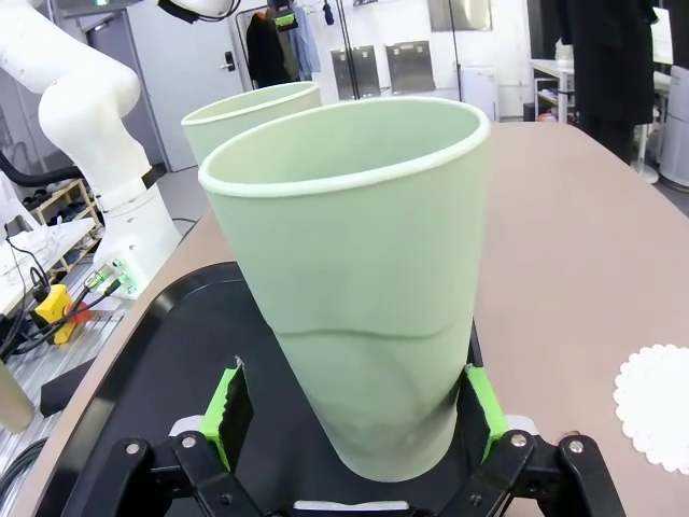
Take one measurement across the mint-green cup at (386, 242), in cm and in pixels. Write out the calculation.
True size ~ 10.6 cm
Endpoints: (323, 108), (456, 388)
Size in the image = sqrt((456 - 323)**2 + (388 - 108)**2) = 310 px
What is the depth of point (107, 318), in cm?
58.5
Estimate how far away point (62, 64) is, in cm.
41.1
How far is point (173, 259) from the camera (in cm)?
40.4
